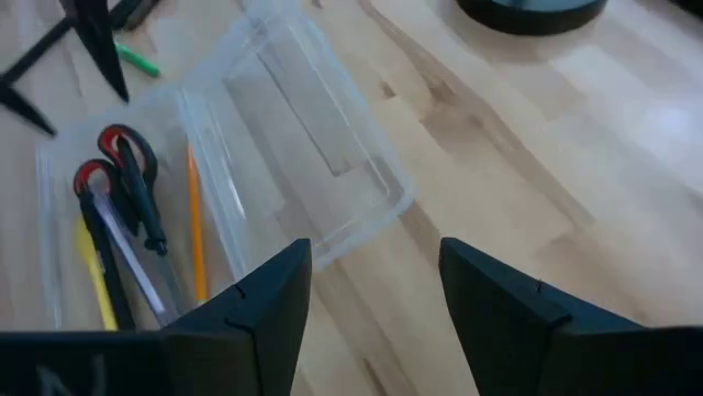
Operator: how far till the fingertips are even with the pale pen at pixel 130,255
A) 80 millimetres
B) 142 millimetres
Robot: B
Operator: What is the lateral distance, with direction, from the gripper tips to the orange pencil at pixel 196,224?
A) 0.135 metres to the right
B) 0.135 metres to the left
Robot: B
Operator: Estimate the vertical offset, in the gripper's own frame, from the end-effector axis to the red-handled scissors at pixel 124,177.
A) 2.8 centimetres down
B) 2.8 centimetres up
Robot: A
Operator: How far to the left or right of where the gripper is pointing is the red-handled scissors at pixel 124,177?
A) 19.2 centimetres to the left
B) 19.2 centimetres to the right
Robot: A
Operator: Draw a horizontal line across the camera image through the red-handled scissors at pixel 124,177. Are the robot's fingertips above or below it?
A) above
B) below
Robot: B
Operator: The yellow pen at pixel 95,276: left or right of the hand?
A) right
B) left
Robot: B
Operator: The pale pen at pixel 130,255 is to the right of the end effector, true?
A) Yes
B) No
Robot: B
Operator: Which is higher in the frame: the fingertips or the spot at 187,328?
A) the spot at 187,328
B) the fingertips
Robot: B
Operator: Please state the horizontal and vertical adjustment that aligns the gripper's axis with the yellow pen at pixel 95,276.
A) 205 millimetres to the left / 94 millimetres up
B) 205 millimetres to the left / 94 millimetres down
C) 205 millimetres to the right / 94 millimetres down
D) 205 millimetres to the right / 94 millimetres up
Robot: B
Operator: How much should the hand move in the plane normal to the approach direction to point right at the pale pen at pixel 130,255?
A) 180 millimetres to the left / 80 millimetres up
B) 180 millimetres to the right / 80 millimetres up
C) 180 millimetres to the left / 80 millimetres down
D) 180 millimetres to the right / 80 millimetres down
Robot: C
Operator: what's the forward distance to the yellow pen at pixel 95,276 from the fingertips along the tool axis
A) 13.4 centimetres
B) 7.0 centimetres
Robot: A
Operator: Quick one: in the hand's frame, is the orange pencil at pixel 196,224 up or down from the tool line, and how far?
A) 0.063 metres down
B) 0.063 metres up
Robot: A
